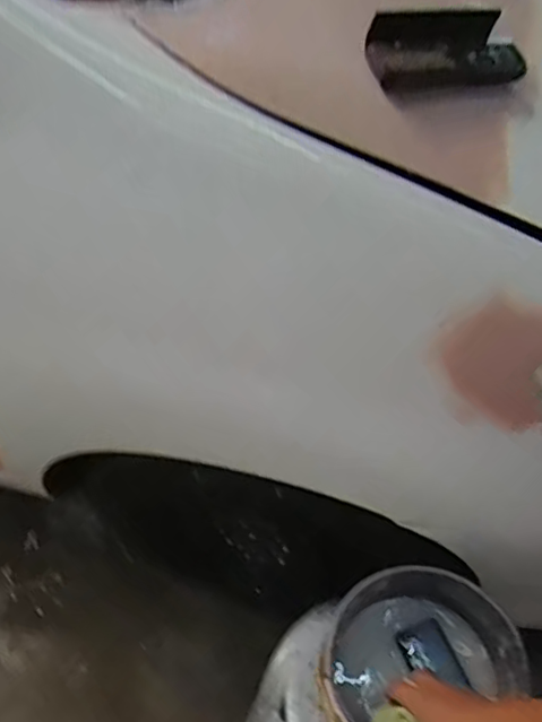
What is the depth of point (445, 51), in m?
0.597
